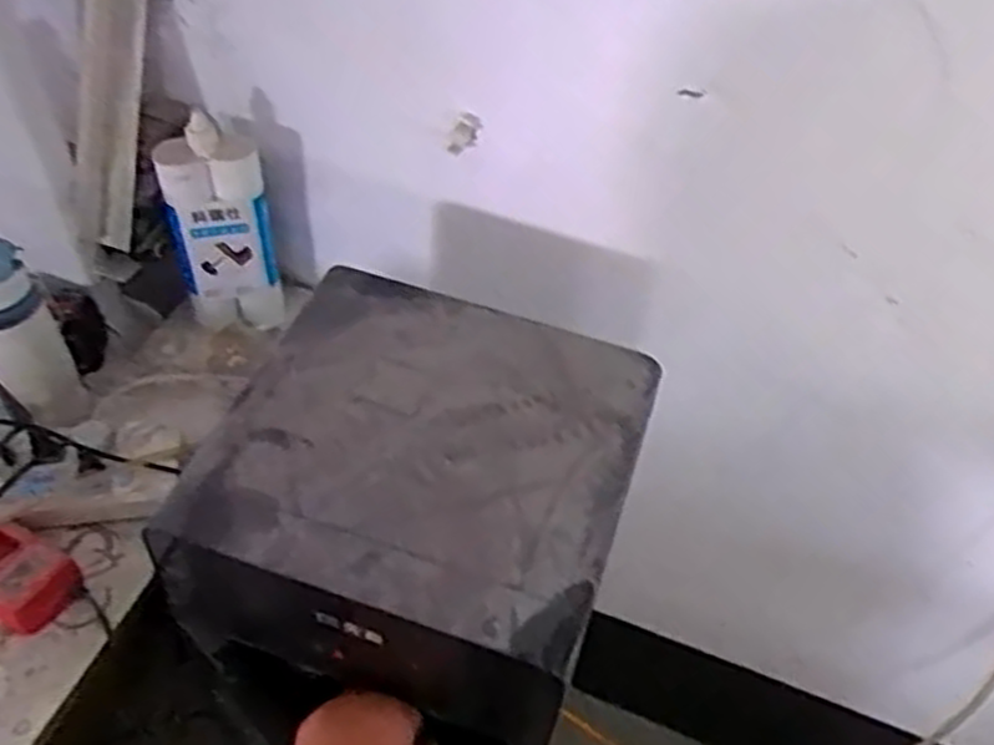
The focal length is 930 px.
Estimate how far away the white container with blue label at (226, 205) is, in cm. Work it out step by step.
Edge pixels: (195, 108), (250, 324)
True size ≈ 23.2 cm
Size in the image = √((250 - 195)² + (324 - 108)²) = 223 px
Depth = focal length × true size / size in the image = 930 × 23.2 / 223 = 96.8 cm
